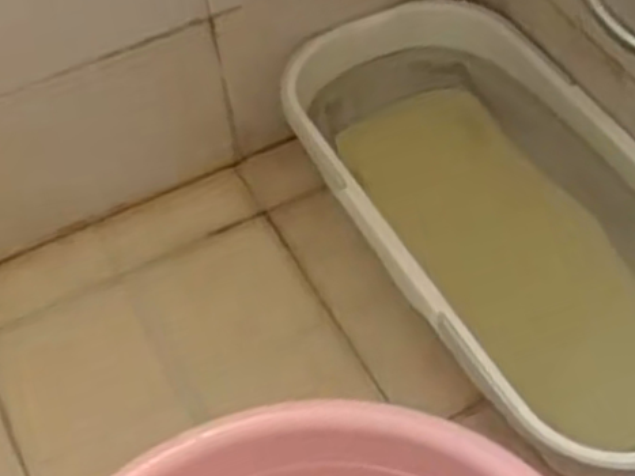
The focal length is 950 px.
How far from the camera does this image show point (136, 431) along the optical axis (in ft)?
2.814

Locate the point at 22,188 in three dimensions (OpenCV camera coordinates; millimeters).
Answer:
(-274, -46, 925)

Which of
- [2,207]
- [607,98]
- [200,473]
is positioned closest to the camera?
[200,473]

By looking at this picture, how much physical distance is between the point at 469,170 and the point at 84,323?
1.296 feet

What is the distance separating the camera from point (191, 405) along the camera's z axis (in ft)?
2.874

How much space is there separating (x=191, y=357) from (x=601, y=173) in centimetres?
42.0

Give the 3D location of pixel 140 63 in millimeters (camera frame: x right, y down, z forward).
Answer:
(-163, -163, 909)

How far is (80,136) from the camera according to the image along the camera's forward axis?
92.5cm

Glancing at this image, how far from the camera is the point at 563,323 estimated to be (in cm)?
86.6

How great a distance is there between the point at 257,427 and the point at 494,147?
411 millimetres

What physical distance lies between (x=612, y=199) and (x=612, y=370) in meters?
0.160

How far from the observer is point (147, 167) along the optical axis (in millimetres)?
966

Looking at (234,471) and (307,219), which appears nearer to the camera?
(234,471)

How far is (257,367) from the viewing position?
893 millimetres

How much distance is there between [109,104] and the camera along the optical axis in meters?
0.920

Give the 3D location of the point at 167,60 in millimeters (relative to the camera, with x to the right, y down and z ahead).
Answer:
(-139, -167, 917)

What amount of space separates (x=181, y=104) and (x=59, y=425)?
1.052ft

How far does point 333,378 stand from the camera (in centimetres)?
88.1

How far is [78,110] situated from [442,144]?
34.9 cm

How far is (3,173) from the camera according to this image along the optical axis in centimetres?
91.0

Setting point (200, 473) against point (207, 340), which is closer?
point (200, 473)

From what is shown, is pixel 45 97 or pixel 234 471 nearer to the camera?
pixel 234 471

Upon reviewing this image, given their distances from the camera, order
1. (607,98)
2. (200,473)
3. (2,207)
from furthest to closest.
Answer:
(2,207) > (607,98) > (200,473)
